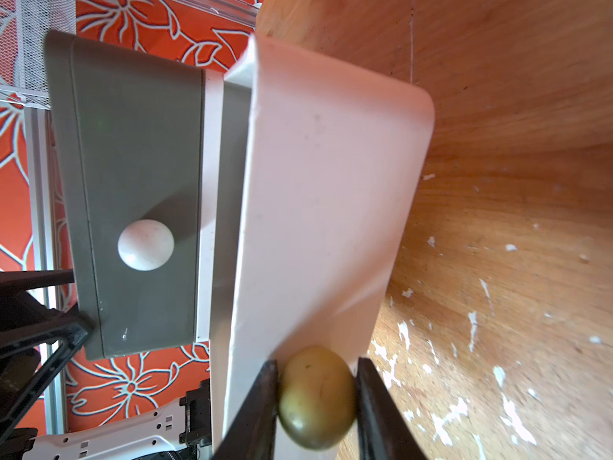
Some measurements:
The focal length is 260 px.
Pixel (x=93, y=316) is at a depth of 19.0cm.
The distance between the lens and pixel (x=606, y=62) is 10.2cm.
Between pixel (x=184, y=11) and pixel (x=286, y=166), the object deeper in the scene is pixel (x=184, y=11).
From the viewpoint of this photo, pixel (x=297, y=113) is 6.2cm away.
